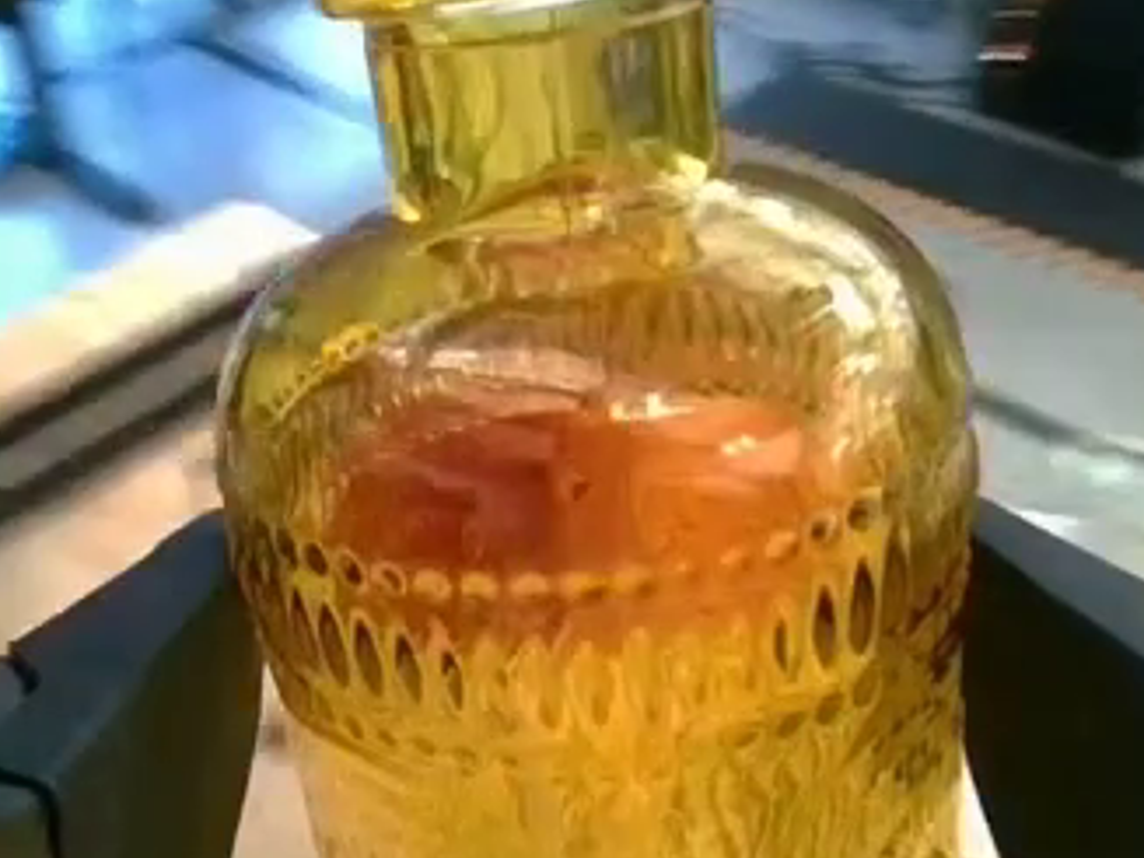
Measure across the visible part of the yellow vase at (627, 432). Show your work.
True span ≈ 5.6 cm
Endpoints: (225, 432), (967, 432)
Span in the image = 967 - 225 = 742 px
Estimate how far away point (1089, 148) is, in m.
2.722
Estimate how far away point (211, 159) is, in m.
2.691
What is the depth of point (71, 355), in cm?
74.3
